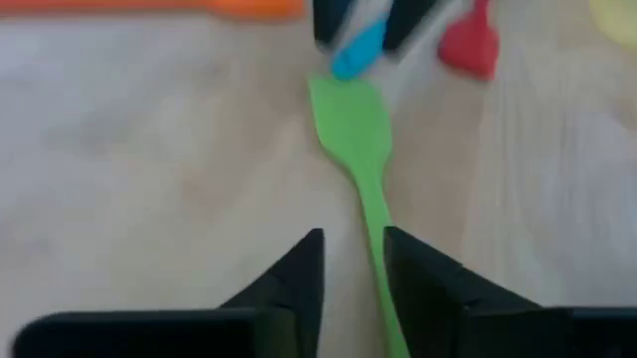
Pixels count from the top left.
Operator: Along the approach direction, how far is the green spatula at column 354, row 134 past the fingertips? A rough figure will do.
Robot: 7 centimeters.
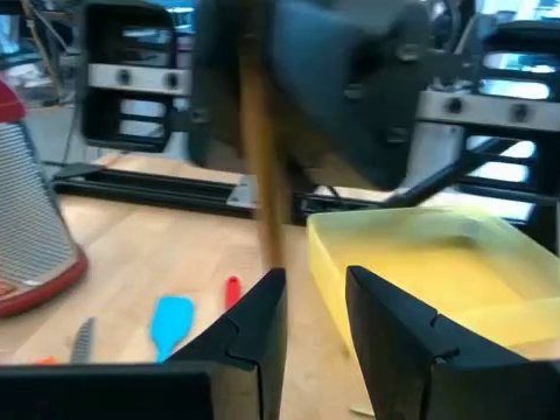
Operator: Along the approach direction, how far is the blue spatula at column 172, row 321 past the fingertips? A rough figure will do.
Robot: 23 centimeters.
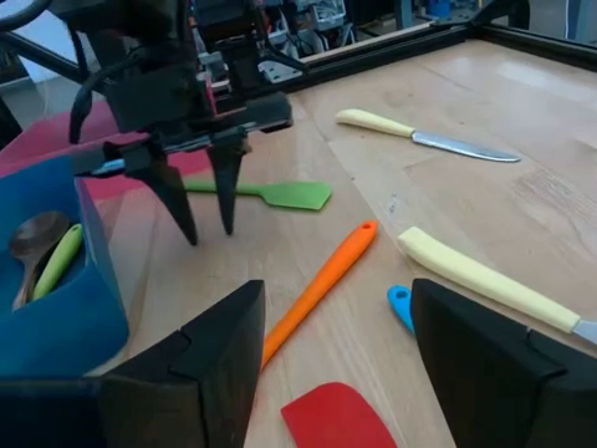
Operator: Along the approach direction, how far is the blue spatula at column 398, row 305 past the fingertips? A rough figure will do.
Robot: 11 centimeters.
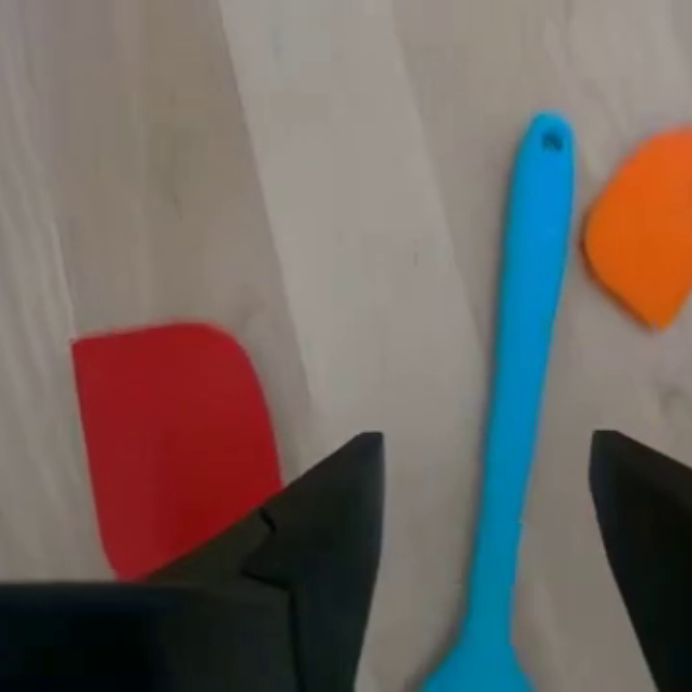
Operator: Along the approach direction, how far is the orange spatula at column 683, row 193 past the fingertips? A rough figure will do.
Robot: 10 centimeters.
